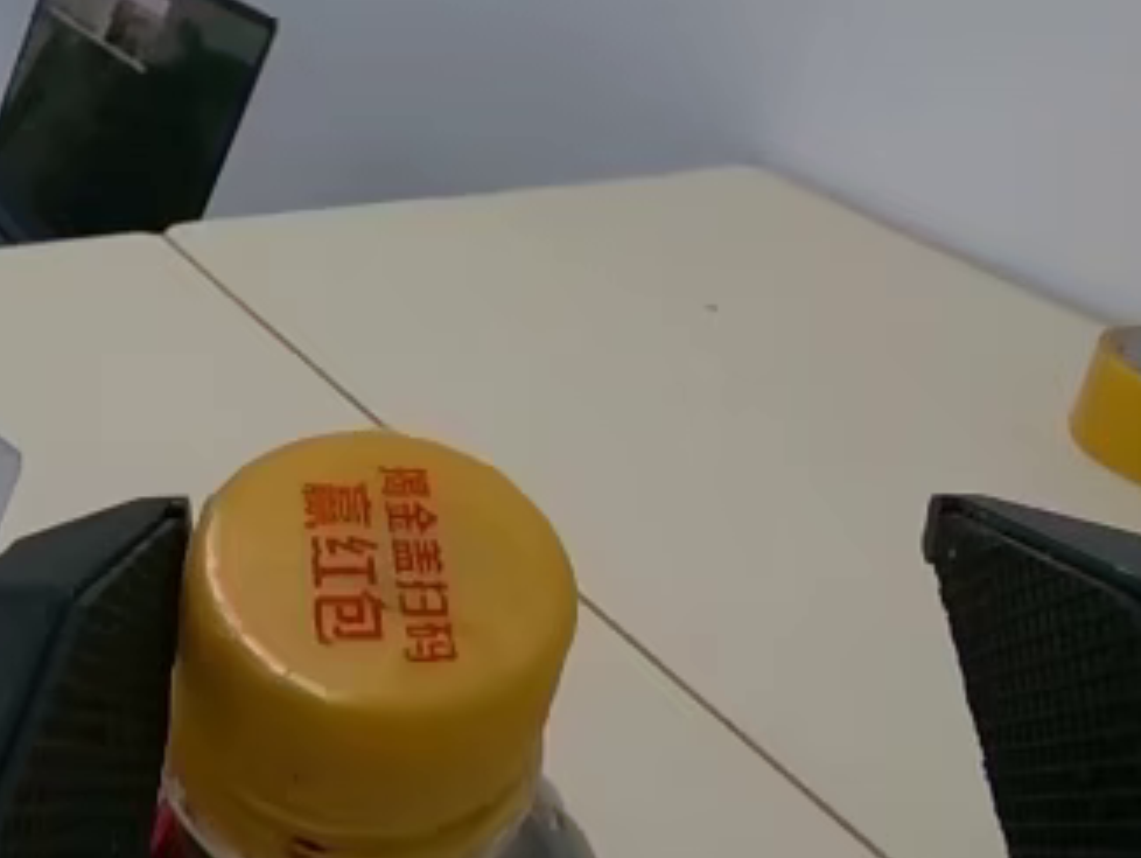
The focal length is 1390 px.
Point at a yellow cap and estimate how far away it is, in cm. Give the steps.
Location: (379, 611)
Edges: (185, 618), (549, 707)
Size in pixels = √((549 − 185)² + (707 − 618)²) = 375 px
Actual size ≈ 2.4 cm
Distance = focal length × actual size / size in pixels = 1390 × 2.4 / 375 = 8.9 cm
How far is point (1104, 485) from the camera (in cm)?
50.2
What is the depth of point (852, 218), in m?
0.730
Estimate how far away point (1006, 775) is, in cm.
9.1
